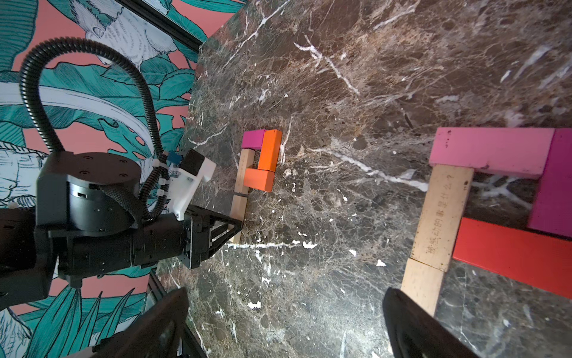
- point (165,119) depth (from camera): 25.9 in
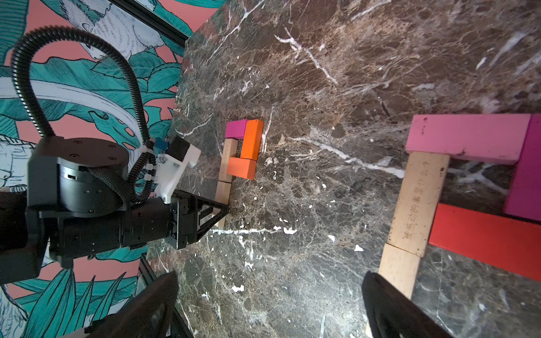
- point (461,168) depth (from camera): 5.8 in
